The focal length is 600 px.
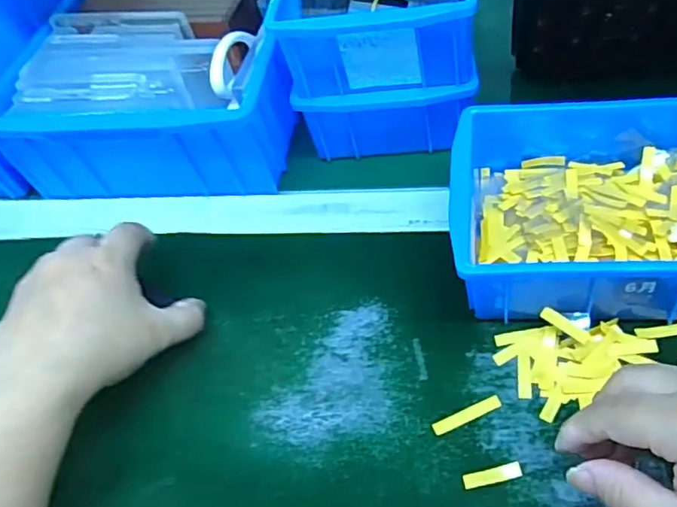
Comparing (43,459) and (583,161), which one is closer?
(43,459)

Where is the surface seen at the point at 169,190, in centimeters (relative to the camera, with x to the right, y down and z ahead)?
(-12.7, -4.8, 48.3)

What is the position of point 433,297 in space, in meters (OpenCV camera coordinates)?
(0.062, 0.028, 0.376)

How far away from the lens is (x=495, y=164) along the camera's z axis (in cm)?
40.9

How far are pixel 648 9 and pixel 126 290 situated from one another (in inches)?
15.14

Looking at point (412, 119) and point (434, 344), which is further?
point (412, 119)

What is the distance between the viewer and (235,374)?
0.372 meters

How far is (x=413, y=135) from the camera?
17.42 inches

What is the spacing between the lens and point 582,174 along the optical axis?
0.375 m

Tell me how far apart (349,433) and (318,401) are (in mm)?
28

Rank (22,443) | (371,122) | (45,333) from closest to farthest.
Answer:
(22,443)
(45,333)
(371,122)

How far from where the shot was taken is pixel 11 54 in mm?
488

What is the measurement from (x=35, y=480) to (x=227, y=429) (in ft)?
0.315

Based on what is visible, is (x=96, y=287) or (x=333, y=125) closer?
(x=96, y=287)

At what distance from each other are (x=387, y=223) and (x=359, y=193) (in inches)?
1.75

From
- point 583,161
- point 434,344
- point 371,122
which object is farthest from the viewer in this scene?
point 371,122

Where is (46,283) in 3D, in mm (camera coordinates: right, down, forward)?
(-149, 16, 336)

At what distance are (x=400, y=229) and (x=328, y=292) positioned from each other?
68mm

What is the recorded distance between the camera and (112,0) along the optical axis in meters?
0.560

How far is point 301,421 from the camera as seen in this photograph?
0.344m

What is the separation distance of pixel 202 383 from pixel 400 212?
17.2cm

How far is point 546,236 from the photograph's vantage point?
0.346 m

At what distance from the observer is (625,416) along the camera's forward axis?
221mm
